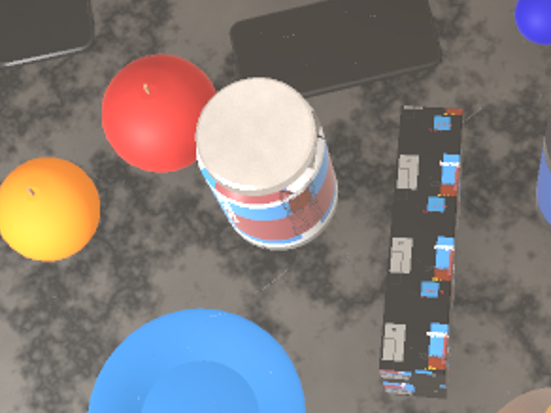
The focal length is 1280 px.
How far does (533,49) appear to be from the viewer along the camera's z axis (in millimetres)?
880

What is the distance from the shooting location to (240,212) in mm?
785

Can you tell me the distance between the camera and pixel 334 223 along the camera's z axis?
861mm

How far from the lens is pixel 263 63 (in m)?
0.896

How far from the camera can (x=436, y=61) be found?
2.886 ft

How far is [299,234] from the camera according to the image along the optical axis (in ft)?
2.727

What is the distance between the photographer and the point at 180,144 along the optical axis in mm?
834
